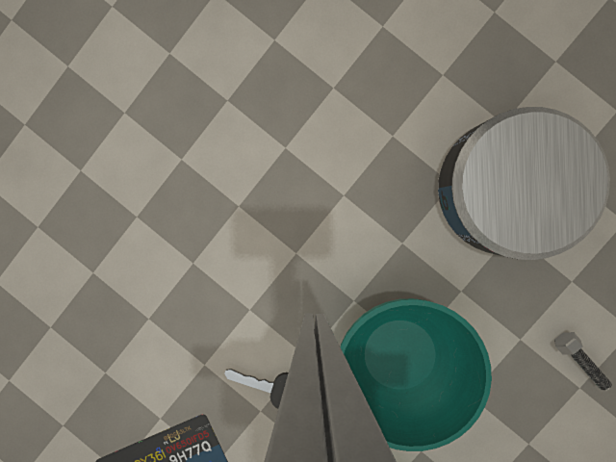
Operator: Which one's nearer to the gripper jaws — the bolt or the can?
Robot: The can
Operator: Say how far the tool tip is from the bowl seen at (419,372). I need it in cm.
Robot: About 13.9 cm
Operator: Looking at this frame, should the TCP go left to align with the key?
Robot: Yes
